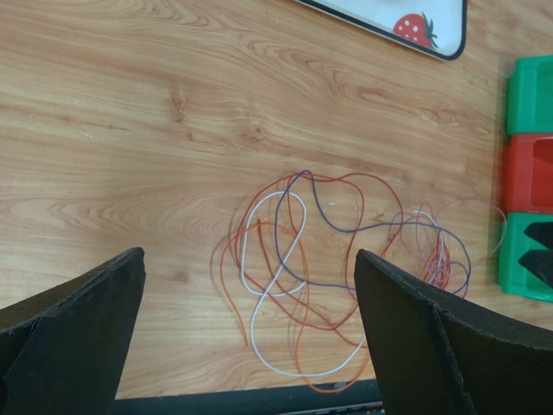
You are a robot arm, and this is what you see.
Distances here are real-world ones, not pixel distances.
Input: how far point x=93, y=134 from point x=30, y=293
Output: 15.0 centimeters
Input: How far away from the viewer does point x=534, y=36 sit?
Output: 68.0 centimeters
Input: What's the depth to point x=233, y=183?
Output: 39.8 centimeters
